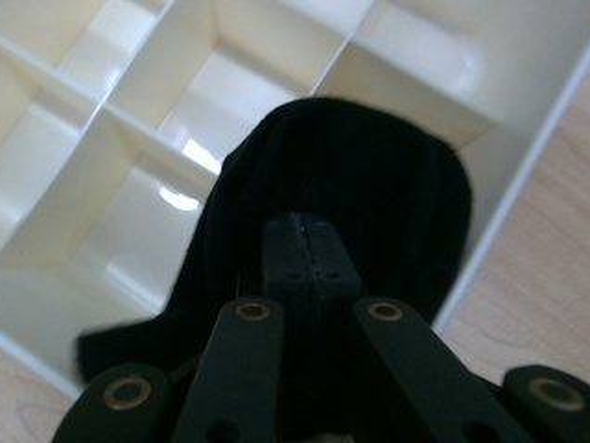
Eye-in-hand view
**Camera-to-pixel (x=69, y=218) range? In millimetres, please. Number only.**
144

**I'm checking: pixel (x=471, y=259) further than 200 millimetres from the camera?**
No

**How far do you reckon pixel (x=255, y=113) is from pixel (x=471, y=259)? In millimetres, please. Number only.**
113

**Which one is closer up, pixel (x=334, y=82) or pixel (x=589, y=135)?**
pixel (x=334, y=82)

